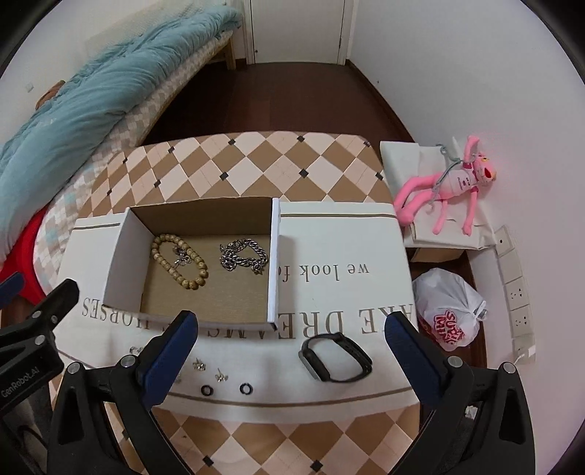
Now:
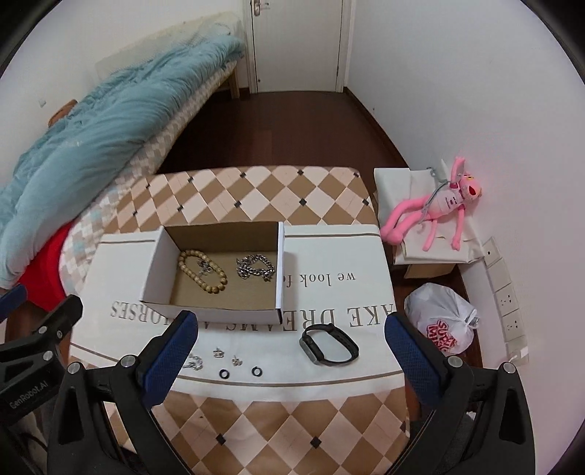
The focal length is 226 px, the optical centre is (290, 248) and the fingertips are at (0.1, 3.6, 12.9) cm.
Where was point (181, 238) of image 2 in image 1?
[154, 220]
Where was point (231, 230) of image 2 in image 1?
[214, 208]
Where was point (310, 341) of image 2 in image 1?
[312, 356]
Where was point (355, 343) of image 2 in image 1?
[367, 356]
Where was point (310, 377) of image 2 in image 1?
[311, 396]
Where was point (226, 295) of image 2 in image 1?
[207, 292]
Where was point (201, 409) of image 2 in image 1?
[183, 428]
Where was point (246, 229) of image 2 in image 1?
[232, 207]
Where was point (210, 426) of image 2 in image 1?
[195, 446]
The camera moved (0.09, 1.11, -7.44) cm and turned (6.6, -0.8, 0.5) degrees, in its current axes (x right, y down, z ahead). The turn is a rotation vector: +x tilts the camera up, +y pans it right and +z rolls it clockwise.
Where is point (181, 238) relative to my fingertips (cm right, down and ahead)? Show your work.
In image 1: (154, 220)
Lens distortion: too large to triangulate
Estimated depth ≈ 31.8 cm
Right of the camera ≈ -16.7 cm
Down from the camera ≈ -1.6 cm
Offset = (right, down, depth) - fingertips = (-16.7, -1.6, 31.8) - (0.1, 3.6, 12.9) = (-16.8, -5.2, 18.9) cm
Would closing now pinch that exact spot? no
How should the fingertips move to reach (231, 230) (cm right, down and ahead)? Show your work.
In image 1: (214, 208)
Lens distortion: too large to triangulate
Estimated depth ≈ 30.7 cm
Right of the camera ≈ -8.2 cm
Down from the camera ≈ -2.5 cm
Offset = (right, down, depth) - fingertips = (-8.2, -2.5, 30.7) - (0.1, 3.6, 12.9) = (-8.3, -6.1, 17.8) cm
Would closing now pinch that exact spot? no
